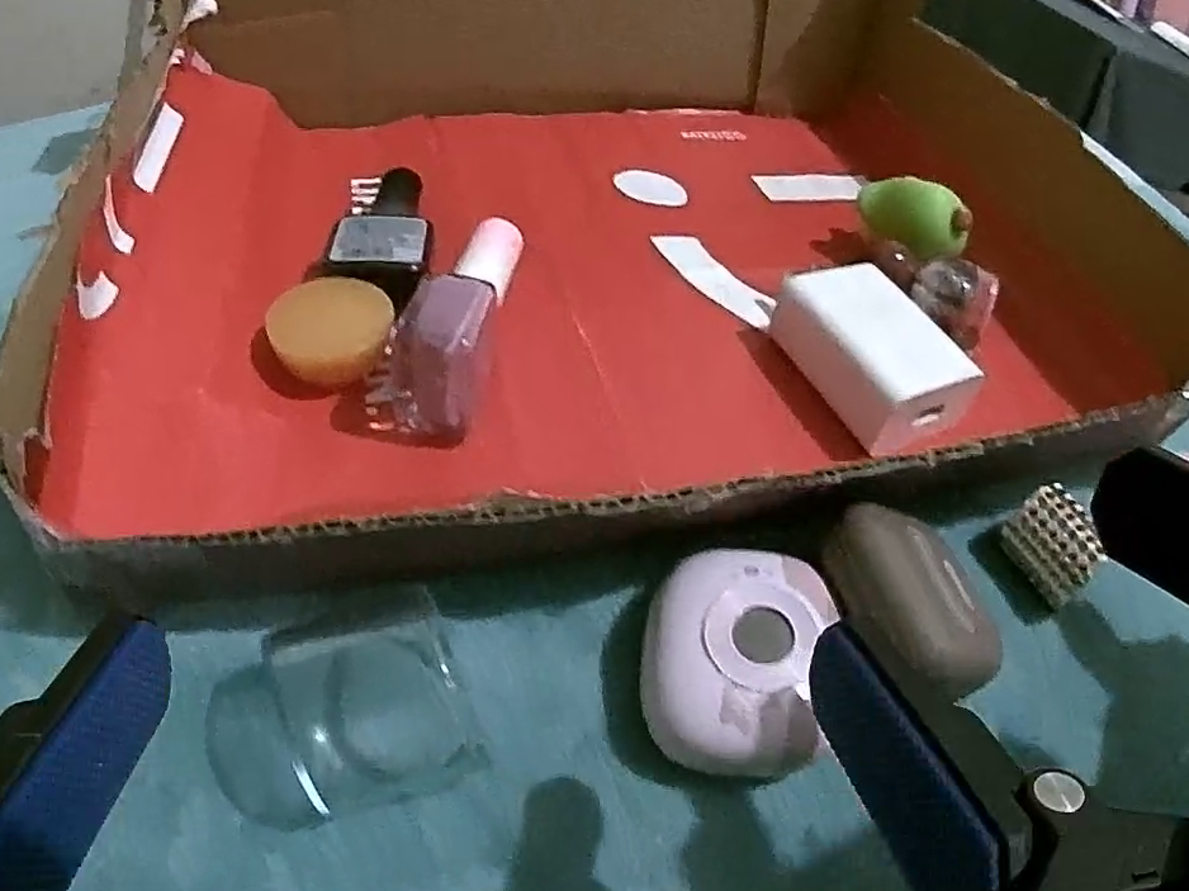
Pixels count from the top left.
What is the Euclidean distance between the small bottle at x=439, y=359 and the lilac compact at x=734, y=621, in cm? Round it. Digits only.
10

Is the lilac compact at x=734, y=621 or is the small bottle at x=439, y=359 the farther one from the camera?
small bottle

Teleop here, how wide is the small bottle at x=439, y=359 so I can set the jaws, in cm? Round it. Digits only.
2

